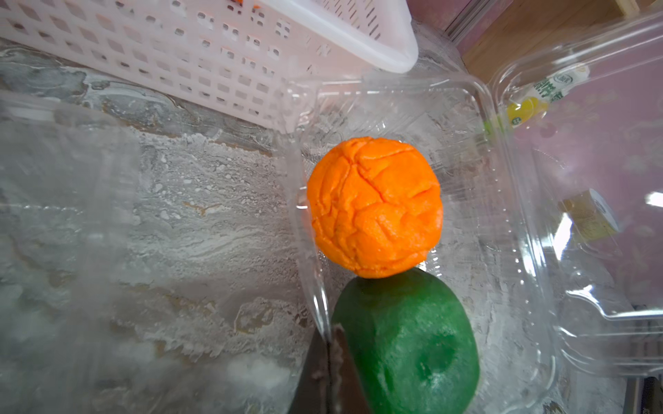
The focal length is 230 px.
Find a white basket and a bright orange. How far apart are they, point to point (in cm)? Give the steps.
White basket: pixel (215, 52), depth ≈ 12.5 cm
Bright orange: pixel (374, 186), depth ≈ 11.1 cm
Offset across the image ≈ 10.7 cm
Depth offset = 12.5 − 11.1 = 1.4 cm
Total distance = √(offset across the image² + depth offset²) = √(10.7² + 1.4²) = 10.8 cm
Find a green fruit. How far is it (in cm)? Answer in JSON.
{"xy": [401, 316], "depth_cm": 9.7}
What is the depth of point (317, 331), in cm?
8.8
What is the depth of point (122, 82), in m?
0.154
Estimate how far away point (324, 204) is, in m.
0.115
